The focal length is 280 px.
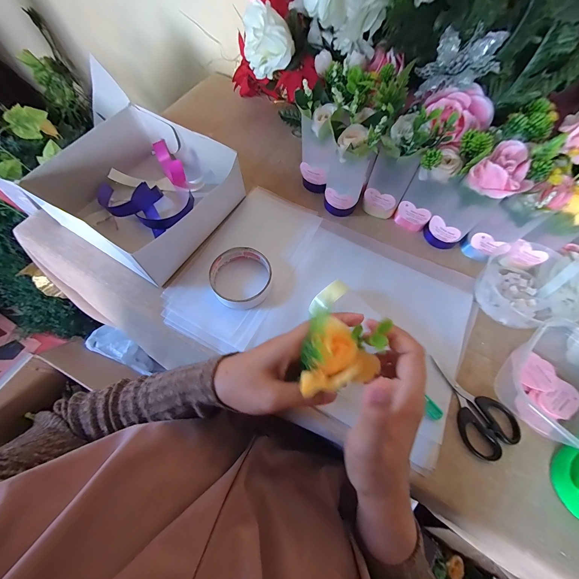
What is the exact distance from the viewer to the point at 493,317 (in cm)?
36.4

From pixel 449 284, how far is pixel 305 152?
0.922 feet

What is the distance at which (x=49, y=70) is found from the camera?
3.011 feet

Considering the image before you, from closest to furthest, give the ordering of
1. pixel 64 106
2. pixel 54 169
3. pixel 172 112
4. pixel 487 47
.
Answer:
pixel 487 47
pixel 54 169
pixel 172 112
pixel 64 106

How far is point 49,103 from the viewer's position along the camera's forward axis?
3.650 ft

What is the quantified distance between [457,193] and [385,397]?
303mm

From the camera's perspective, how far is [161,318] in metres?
0.357

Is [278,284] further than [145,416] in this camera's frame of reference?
Yes

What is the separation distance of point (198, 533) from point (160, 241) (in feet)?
0.906

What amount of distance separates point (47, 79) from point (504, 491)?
1.597 m

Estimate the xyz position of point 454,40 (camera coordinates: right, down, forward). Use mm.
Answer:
(188, -284, 317)

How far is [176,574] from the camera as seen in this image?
0.164m

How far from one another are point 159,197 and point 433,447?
495mm

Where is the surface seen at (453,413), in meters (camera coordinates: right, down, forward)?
(0.186, 0.141, 0.316)

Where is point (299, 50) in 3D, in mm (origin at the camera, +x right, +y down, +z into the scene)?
(14, -343, 400)

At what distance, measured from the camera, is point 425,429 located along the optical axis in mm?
306

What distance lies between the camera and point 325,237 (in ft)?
1.360

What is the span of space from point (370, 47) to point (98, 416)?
0.549 m

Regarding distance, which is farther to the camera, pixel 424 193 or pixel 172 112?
pixel 172 112

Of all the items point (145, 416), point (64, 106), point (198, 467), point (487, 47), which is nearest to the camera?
point (198, 467)

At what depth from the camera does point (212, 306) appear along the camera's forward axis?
36.6 centimetres

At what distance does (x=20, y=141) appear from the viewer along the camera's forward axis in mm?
634

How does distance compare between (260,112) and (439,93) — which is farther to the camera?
(260,112)
